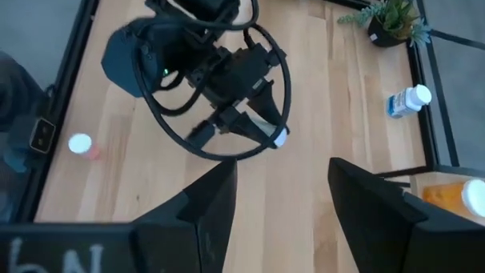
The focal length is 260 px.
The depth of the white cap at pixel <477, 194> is 317 millimeters.
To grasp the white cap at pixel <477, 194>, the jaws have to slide right.
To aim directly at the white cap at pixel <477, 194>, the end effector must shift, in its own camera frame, down.
